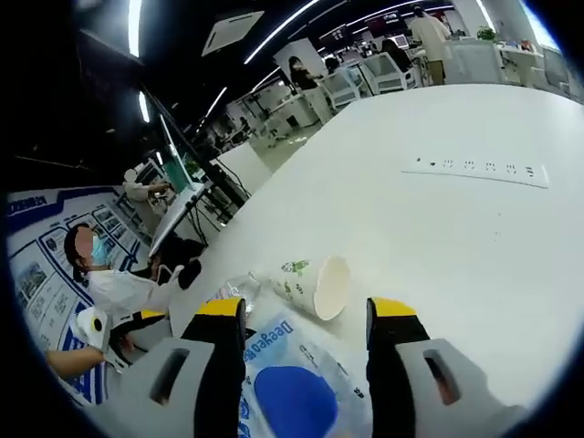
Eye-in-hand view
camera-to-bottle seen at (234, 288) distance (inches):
10.1
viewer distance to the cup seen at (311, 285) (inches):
7.1
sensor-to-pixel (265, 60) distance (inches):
150.3
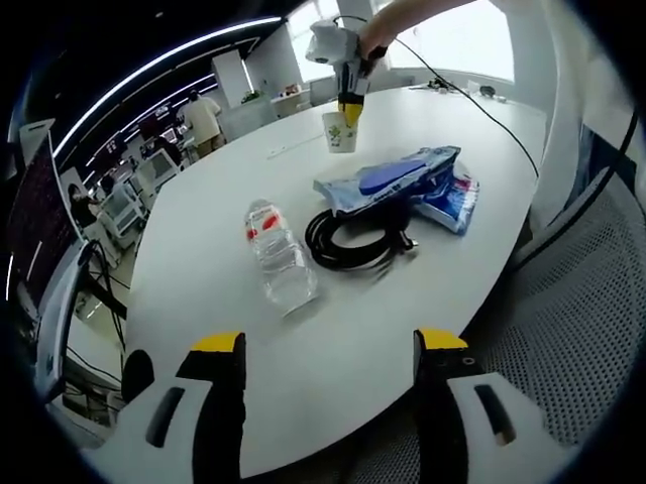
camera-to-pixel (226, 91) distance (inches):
158.4
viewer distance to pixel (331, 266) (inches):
9.0
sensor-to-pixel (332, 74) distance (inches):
119.3
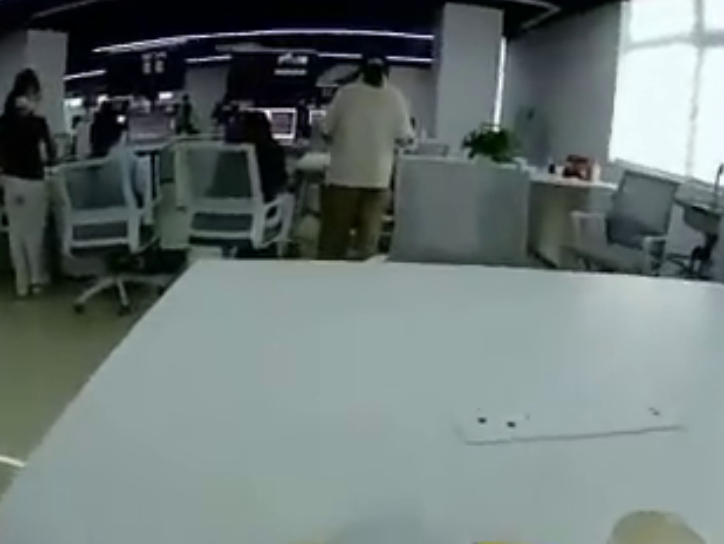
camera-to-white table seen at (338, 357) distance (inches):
25.1
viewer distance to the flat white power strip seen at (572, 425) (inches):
19.5
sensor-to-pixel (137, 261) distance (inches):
115.1
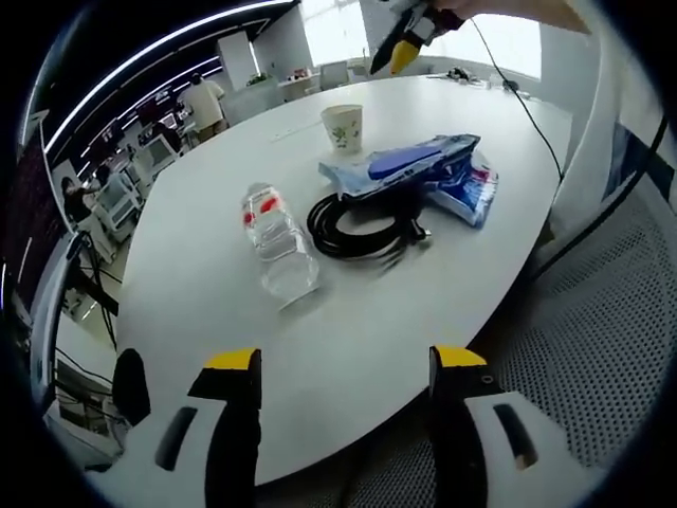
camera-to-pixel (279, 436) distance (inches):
4.7
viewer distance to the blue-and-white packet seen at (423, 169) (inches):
8.9
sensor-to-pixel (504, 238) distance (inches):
7.8
